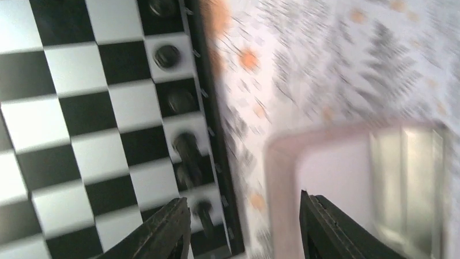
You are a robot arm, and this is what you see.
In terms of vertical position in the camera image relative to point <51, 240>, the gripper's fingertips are further up.
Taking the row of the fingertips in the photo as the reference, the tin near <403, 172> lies above it.
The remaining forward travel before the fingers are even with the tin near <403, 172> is 0.18 meters.
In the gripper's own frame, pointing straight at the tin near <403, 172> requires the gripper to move down.
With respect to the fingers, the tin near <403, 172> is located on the right.
